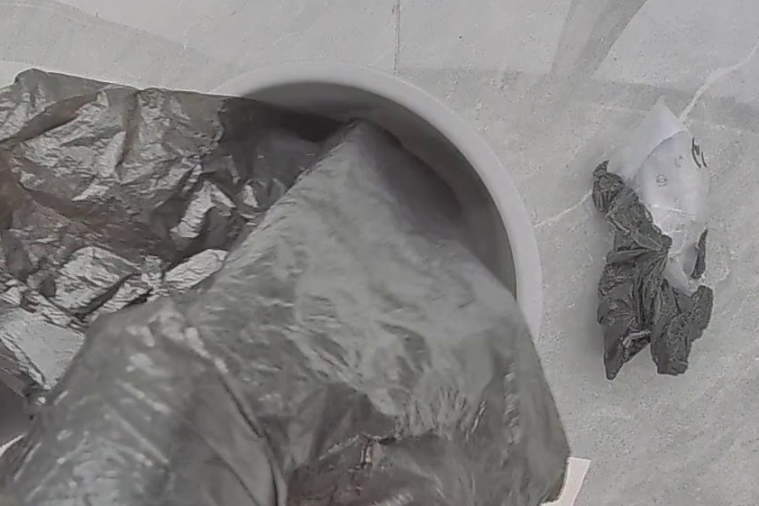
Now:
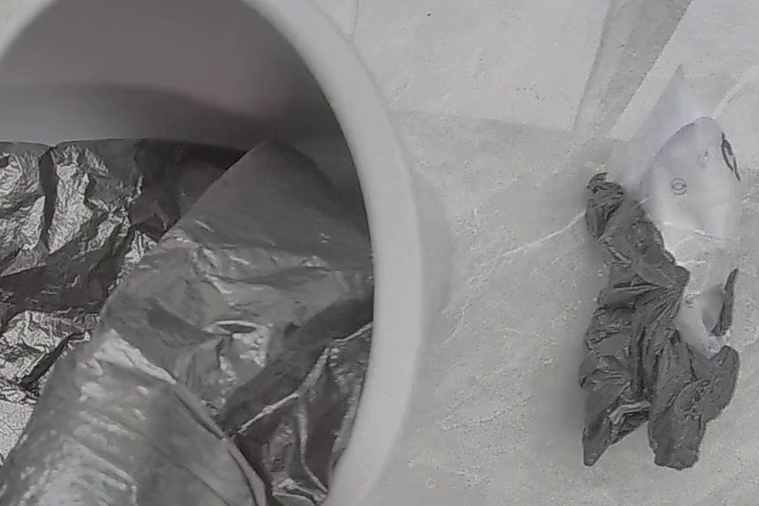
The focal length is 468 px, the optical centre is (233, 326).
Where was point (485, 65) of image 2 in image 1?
[509, 77]
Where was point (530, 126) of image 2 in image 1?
[546, 126]
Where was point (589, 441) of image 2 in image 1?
[608, 361]
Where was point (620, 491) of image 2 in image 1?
[634, 397]
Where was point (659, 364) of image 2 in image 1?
[654, 304]
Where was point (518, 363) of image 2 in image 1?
[548, 308]
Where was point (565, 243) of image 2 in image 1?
[578, 215]
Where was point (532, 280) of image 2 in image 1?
[554, 244]
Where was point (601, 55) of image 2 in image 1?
[599, 66]
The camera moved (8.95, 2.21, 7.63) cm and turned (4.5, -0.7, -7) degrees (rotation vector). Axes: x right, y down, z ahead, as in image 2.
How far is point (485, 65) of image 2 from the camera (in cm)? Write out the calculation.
Same point in image 1: (509, 77)
Lens distortion: too large to triangulate
Depth by eye ≈ 26.7 cm
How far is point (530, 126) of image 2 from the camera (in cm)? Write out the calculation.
Same point in image 1: (546, 126)
Lens distortion: too large to triangulate
Depth by eye ≈ 26.0 cm
